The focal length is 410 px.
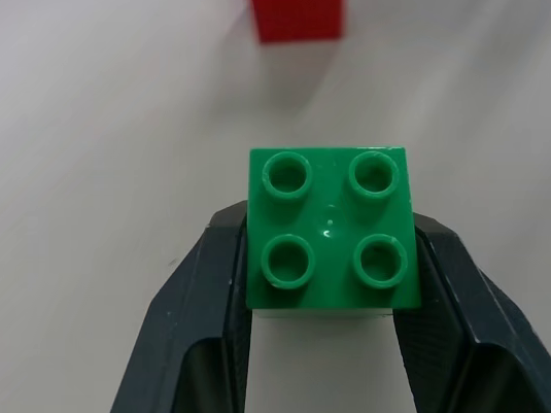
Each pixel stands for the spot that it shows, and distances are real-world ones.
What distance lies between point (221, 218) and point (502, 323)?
0.172 feet

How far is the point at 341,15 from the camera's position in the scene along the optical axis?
0.470 feet

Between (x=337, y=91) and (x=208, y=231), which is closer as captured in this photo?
(x=208, y=231)

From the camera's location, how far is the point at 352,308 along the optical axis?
75 mm

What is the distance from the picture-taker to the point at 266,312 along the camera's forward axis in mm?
81

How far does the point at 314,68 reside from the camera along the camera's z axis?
0.146 meters

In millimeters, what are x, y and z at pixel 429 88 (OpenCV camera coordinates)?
(52, -40, 134)

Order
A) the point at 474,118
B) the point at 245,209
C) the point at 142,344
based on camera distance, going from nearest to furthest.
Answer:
the point at 142,344 → the point at 245,209 → the point at 474,118

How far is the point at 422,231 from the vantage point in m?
0.078

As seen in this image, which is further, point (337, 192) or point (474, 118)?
point (474, 118)

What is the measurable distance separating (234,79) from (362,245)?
0.098 m

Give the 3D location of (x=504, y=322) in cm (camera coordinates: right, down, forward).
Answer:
(3.5, 1.8, 6.1)

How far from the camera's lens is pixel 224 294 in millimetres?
65

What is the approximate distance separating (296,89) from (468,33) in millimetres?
66

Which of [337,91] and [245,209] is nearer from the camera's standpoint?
[245,209]

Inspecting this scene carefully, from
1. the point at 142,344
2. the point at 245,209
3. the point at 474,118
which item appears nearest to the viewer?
the point at 142,344

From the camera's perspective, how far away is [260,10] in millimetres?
144

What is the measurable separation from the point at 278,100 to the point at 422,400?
0.105 m

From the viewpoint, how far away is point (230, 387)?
66 millimetres

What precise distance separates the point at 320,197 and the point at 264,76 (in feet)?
0.275

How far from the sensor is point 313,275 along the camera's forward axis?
78 mm

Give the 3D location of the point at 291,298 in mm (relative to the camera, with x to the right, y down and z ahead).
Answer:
(3, 17, 77)
